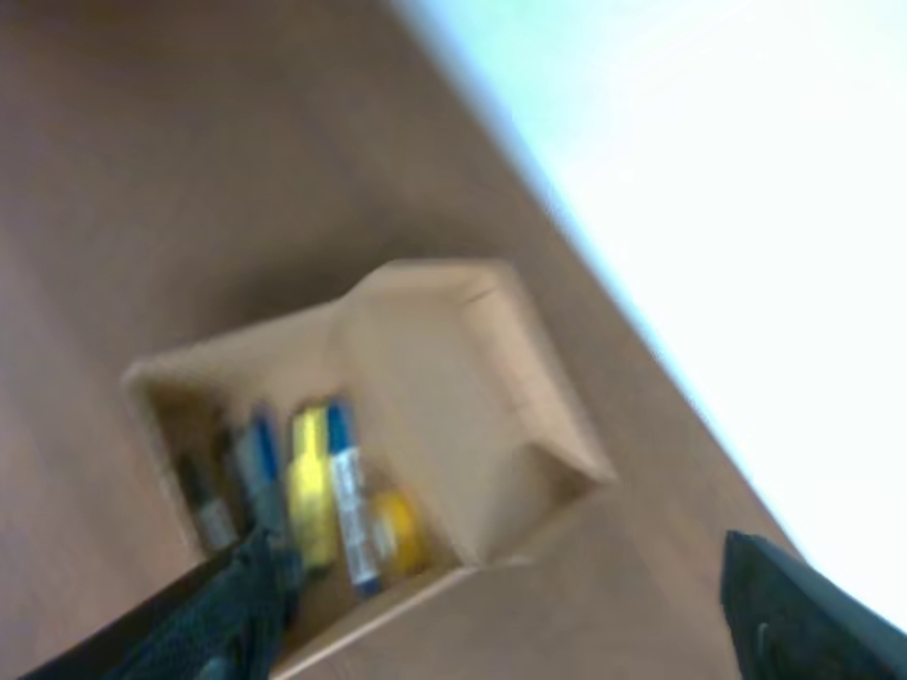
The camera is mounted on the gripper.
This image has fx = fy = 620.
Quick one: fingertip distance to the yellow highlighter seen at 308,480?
~38.1 cm
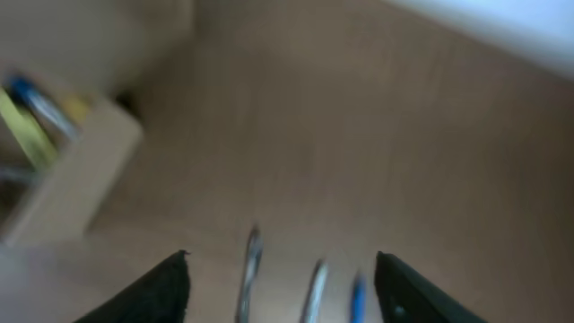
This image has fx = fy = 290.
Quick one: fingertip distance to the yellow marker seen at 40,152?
~33.1 cm
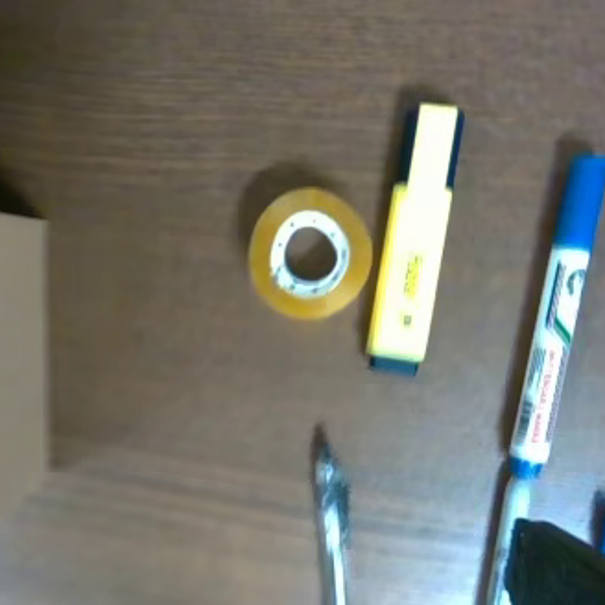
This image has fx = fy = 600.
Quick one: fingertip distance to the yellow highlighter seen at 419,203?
~20.3 cm
